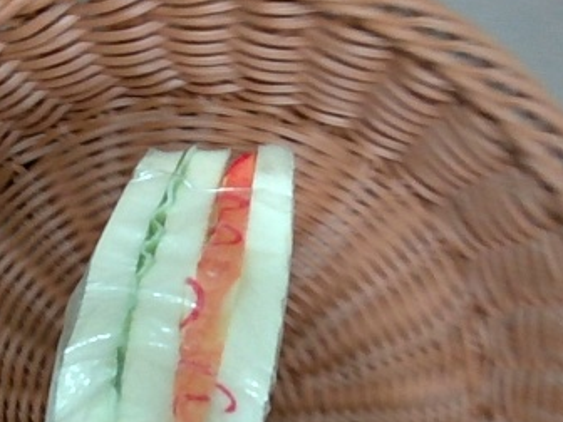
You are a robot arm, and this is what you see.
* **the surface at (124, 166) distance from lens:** 22.8 cm
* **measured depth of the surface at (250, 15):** 19.5 cm
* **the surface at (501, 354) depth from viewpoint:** 23.4 cm
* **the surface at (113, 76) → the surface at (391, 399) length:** 15.0 cm
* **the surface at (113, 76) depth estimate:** 21.4 cm
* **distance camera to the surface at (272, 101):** 22.5 cm
